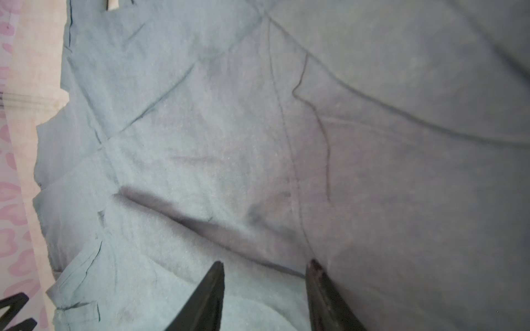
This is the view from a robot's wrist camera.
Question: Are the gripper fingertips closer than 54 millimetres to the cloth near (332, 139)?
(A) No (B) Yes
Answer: (A) No

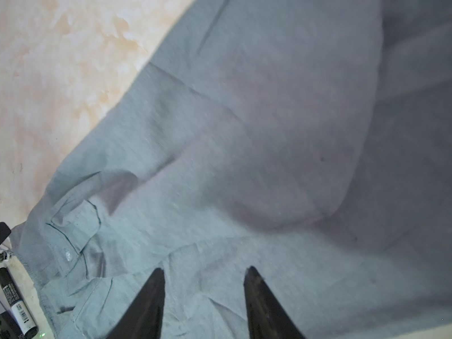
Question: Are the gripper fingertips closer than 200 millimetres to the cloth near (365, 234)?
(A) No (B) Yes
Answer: (B) Yes

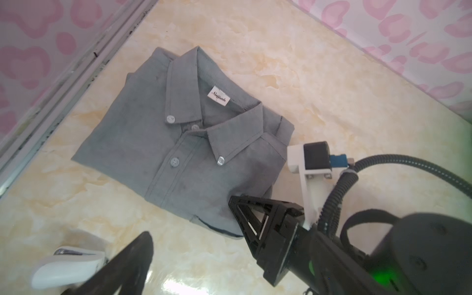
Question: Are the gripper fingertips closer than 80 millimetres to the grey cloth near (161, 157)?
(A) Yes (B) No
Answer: (B) No

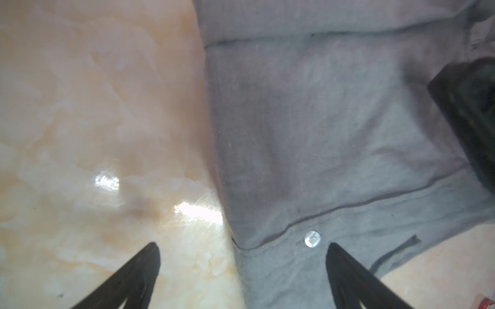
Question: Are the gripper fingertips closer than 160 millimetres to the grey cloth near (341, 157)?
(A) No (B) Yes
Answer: (B) Yes

